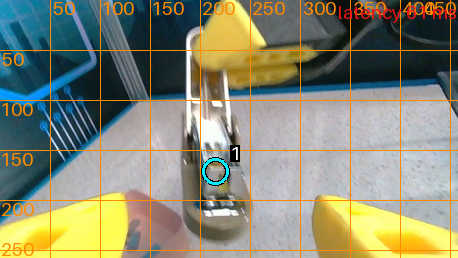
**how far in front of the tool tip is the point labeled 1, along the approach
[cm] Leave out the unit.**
2.6

